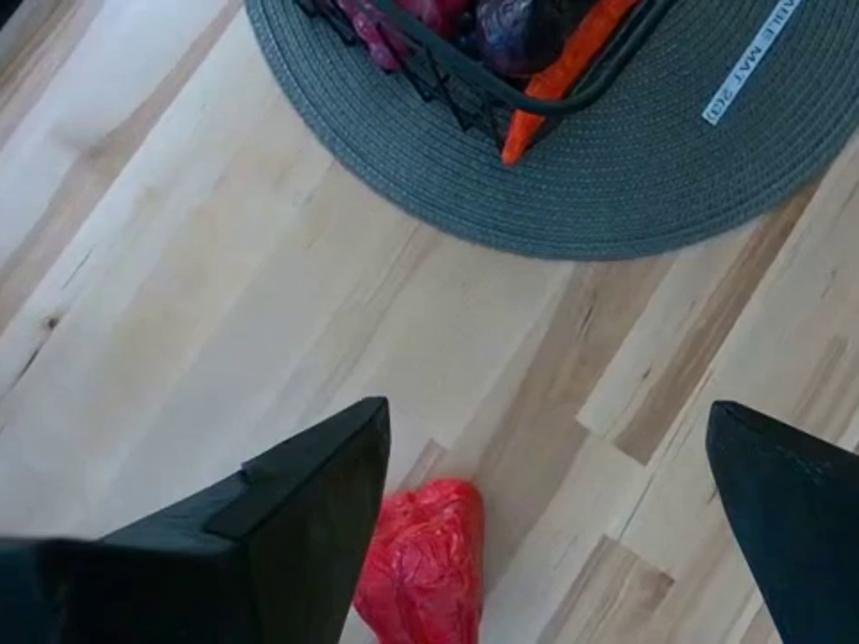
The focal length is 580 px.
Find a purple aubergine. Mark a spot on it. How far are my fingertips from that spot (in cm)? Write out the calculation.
Where the fingertips would meet: pixel (562, 428), depth ≈ 11.0 cm
Purple aubergine: pixel (537, 33), depth ≈ 22.7 cm
Forward = object depth − fingertip depth = 22.7 − 11.0 = 11.7 cm
Right of the fingertips ≈ 0.1 cm
Down from the fingertips ≈ -13.5 cm
Distance = √(forward² + right² + down²) = √(11.7² + 0.1² + (-13.5)²) = 17.9 cm
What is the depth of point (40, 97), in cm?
29.4
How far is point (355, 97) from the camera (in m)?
0.30
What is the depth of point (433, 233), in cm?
30.0
